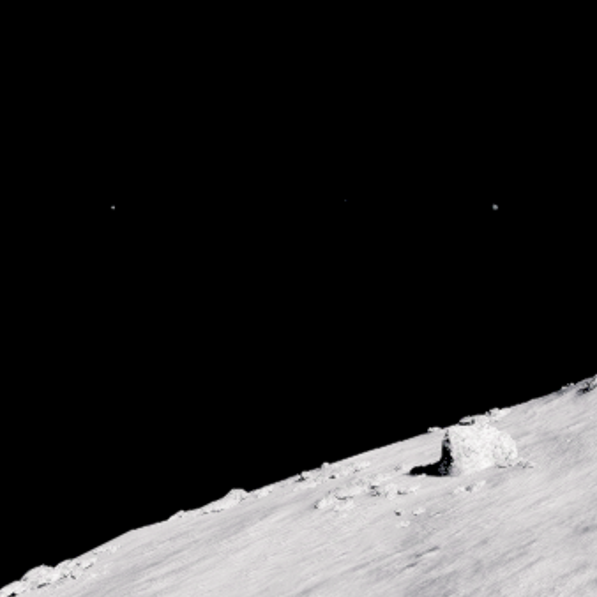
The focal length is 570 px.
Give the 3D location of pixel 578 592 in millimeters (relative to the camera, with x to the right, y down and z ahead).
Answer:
(5222, 5542, 9134)

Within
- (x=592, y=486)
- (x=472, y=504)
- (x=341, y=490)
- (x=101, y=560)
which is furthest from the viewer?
(x=101, y=560)

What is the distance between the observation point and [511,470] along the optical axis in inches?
820

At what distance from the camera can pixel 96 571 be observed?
2837 centimetres

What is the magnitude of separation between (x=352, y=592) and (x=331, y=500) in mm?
11366

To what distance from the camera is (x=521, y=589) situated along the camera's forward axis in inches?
407

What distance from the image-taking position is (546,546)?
12052 mm

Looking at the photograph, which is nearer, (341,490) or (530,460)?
(530,460)

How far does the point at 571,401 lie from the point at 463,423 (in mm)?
7950

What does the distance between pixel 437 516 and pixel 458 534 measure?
268 centimetres

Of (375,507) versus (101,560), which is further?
(101,560)

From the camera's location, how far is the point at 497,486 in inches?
758

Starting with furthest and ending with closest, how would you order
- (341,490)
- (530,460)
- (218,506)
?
(218,506), (341,490), (530,460)

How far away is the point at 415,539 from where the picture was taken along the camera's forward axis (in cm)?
1668

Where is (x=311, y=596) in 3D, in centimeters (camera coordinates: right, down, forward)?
(34, 862, 1521)

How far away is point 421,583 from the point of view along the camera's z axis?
1301cm

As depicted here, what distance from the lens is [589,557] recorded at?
34.3 feet

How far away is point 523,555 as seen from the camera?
1212 centimetres

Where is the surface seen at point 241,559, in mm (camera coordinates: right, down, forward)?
(-2248, 10393, 21573)

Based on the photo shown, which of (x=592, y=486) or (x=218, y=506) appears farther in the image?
(x=218, y=506)

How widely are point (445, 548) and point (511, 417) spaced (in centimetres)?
2287

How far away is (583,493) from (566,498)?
0.54 meters

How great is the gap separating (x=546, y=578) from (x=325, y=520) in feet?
45.1
